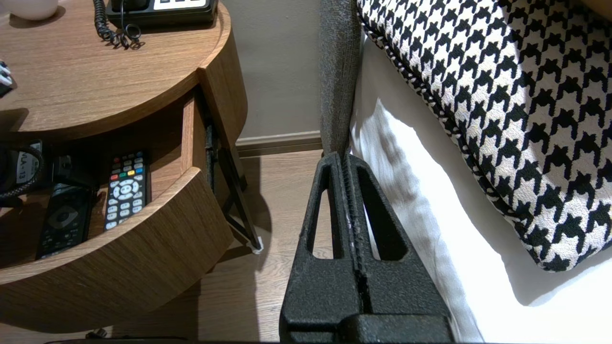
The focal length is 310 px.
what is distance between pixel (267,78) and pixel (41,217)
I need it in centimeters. 58.7
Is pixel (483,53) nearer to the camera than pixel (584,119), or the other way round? pixel (584,119)
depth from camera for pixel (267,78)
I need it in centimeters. 82.7
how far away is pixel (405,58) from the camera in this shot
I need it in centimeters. 30.7
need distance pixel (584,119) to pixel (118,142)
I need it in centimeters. 53.8
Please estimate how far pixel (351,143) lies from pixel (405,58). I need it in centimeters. 31.3
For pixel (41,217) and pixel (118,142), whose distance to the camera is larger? pixel (118,142)
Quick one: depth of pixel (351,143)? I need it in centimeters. 61.4
